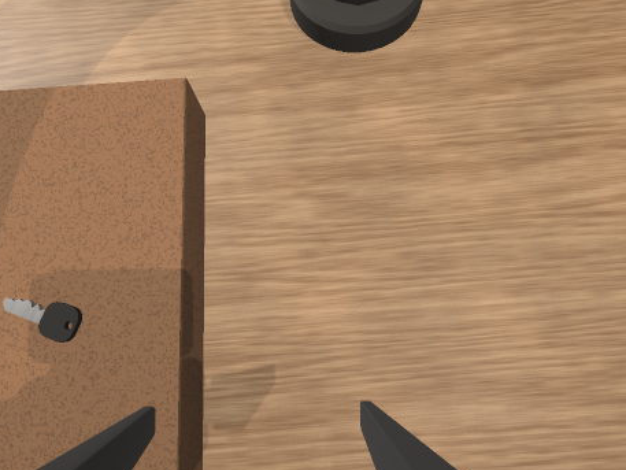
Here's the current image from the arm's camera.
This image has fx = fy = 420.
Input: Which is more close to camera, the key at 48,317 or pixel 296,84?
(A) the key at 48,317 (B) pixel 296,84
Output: (A) the key at 48,317
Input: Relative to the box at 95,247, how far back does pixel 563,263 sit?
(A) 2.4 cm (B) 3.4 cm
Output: (B) 3.4 cm
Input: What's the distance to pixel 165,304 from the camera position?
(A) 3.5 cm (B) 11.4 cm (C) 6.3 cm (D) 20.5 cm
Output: (D) 20.5 cm
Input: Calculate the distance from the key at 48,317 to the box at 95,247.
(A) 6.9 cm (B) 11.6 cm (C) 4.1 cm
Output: (C) 4.1 cm
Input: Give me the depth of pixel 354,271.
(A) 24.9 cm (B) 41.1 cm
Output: (A) 24.9 cm
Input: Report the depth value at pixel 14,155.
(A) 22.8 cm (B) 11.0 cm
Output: (A) 22.8 cm
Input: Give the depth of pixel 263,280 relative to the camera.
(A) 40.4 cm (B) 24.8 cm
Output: (B) 24.8 cm
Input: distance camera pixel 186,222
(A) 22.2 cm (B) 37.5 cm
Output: (A) 22.2 cm
